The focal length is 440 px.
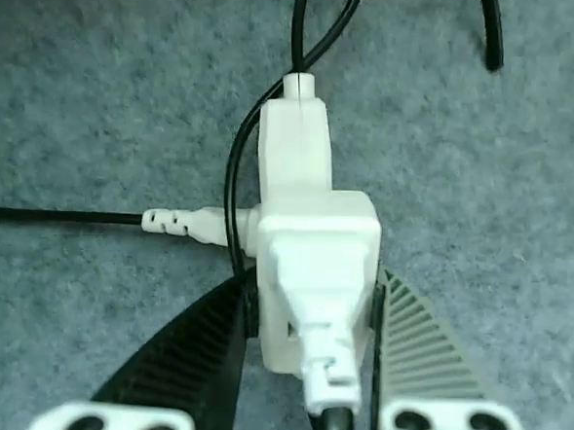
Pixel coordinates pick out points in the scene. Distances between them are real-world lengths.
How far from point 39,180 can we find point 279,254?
0.103 meters

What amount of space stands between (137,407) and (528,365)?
0.134 m

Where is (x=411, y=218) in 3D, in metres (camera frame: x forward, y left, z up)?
(0.154, -0.044, -0.001)

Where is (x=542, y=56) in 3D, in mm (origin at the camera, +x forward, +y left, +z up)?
(152, -89, 55)

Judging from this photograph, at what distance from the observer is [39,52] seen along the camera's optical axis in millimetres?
162

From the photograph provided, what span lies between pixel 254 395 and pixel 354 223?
0.081m

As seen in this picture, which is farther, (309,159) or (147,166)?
(147,166)

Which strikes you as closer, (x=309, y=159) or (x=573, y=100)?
(x=309, y=159)

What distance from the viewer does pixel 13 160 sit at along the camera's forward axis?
16.2 cm

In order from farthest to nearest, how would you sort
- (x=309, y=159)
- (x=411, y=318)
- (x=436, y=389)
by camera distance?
(x=309, y=159), (x=411, y=318), (x=436, y=389)

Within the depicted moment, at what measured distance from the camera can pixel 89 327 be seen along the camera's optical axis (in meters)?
0.160

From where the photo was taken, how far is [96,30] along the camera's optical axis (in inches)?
6.34

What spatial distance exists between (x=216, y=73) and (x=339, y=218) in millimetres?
79

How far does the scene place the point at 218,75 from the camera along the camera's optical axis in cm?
15.9

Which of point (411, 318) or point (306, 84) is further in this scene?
point (306, 84)

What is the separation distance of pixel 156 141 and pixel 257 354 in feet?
0.277

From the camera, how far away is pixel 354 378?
9.0cm

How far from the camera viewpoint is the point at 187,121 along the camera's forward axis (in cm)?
15.9

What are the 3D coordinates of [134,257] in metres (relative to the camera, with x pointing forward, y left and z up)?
(0.159, 0.055, -0.015)

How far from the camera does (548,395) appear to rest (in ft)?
0.495

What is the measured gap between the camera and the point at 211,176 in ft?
0.519

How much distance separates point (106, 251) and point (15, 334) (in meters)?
0.045

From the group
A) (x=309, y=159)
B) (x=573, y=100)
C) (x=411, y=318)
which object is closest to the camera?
(x=411, y=318)
